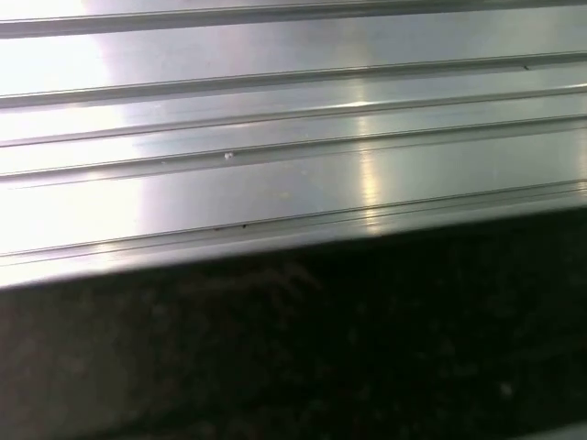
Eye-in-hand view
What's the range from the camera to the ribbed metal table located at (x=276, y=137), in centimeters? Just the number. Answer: 20.2
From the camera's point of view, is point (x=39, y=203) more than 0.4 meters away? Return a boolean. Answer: False
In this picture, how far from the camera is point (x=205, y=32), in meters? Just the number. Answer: 0.198
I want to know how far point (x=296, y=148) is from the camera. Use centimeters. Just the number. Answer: 20.6
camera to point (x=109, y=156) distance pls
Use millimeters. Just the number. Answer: 191
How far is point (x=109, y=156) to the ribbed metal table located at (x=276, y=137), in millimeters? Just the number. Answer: 89
